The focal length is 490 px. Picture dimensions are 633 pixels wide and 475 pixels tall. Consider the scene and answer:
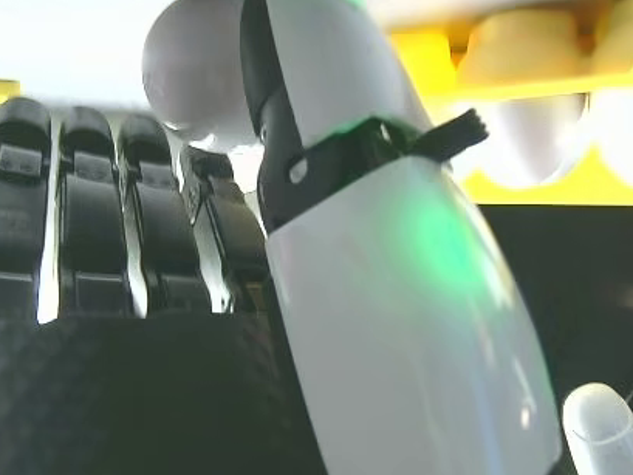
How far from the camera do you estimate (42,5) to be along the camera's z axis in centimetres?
14.4

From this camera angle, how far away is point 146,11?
0.508ft

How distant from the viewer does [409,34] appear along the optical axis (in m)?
0.185

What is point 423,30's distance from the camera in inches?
7.14

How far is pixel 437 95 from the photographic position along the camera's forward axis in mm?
169

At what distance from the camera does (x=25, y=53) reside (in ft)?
0.629

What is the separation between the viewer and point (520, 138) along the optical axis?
0.164 metres

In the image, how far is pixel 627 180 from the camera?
0.166 m

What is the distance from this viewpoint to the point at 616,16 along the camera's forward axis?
149 millimetres
